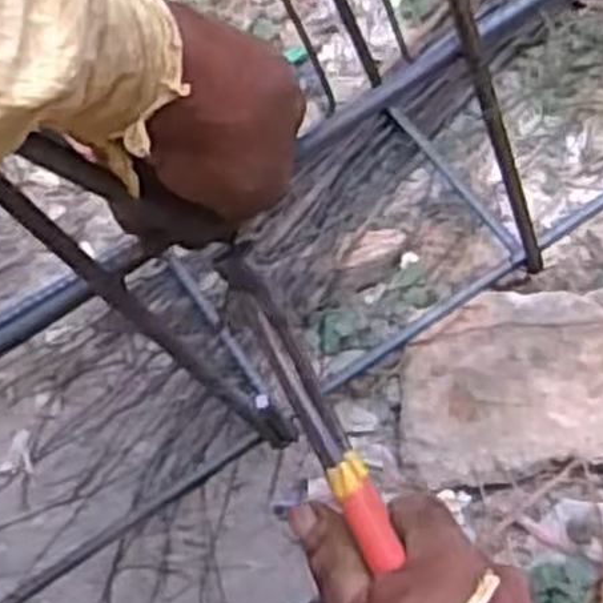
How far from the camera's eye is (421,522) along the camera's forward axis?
438 mm

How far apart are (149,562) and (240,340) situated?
0.15m

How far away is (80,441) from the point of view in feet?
2.26

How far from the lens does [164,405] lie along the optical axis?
0.69 meters

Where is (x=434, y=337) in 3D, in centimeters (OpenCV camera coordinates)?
(8.5, 2.3, 68.1)

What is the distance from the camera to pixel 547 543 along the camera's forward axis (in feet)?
2.08

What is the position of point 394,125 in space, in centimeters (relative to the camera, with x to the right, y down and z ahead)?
(6.3, -12.0, 72.0)

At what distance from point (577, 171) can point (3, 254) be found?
398 millimetres

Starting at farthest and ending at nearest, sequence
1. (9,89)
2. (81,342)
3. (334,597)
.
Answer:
(81,342) > (334,597) > (9,89)

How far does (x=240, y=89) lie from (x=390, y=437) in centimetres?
36.9

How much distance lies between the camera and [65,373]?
2.342 feet

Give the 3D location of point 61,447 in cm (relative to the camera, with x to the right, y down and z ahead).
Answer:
(-14.6, 9.0, 68.8)

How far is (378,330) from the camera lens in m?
0.69

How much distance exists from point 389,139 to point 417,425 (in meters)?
0.20

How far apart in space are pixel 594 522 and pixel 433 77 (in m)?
0.31

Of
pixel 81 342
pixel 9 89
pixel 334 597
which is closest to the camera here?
pixel 9 89

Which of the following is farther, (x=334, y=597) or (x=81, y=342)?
(x=81, y=342)

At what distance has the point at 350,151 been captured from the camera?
2.376ft

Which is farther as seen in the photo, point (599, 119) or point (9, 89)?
point (599, 119)

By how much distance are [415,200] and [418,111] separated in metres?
0.06

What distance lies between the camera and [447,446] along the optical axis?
2.136 feet

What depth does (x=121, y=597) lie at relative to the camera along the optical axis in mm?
674

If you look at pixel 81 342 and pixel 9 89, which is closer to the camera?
pixel 9 89
